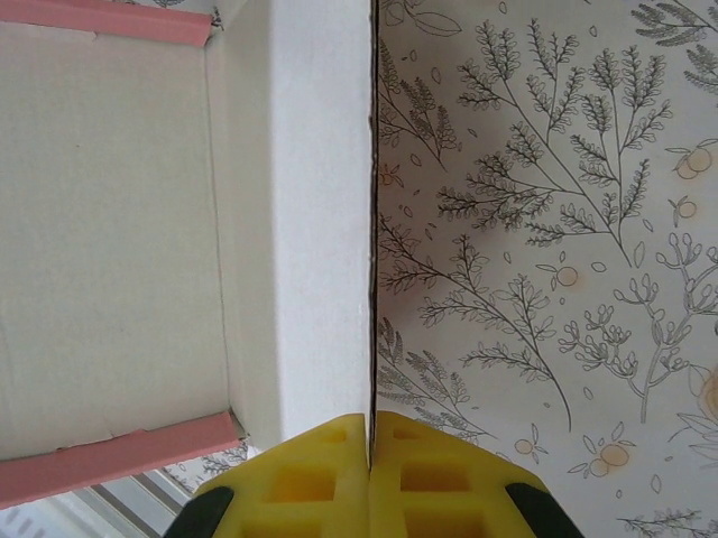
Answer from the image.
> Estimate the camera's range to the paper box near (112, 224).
approx. 0.197m
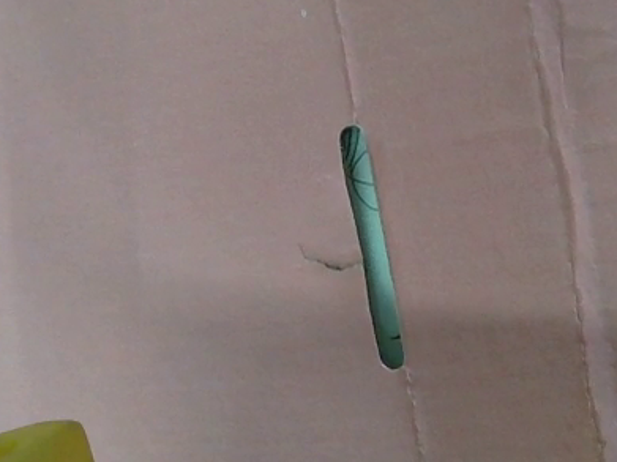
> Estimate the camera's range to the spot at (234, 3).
approx. 0.105m
